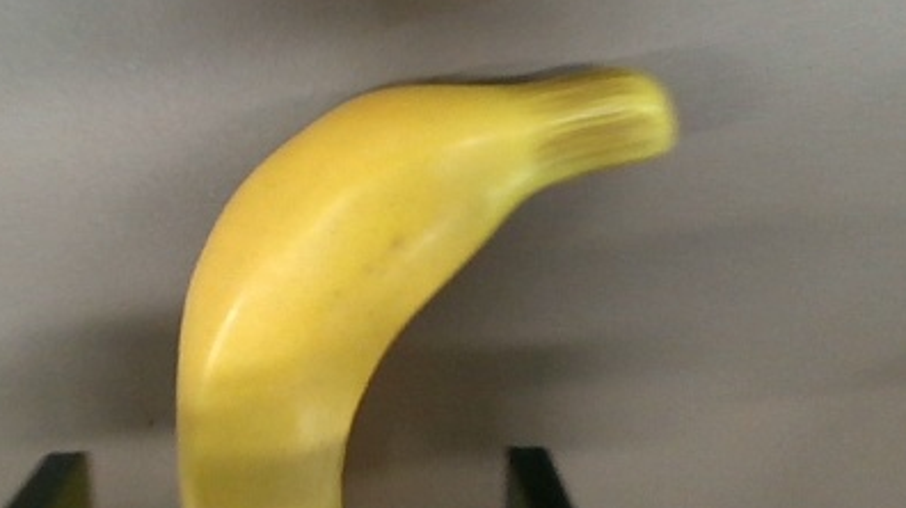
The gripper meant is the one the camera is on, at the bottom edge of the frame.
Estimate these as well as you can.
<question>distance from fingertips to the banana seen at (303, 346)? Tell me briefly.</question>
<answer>0.033 meters from the fingertips.</answer>
